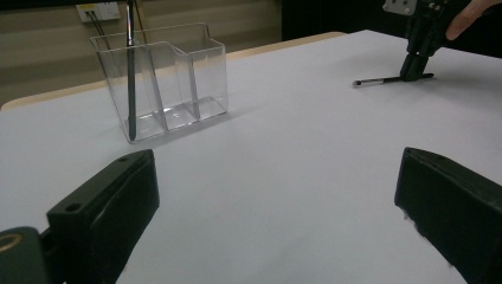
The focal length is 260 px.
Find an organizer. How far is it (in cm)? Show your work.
Position in the image: (166, 72)
Endpoints: (110, 92), (224, 52)
Size in pixels = √((224 − 110)² + (92 − 52)²) = 121 px
Physical size ≈ 12.5 cm
Distance from the camera = focal length × physical size ÷ size in pixels = 260 × 12.5 ÷ 121 = 26.9 cm
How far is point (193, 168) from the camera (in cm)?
25.3
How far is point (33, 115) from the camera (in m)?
0.338
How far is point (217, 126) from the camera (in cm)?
31.4
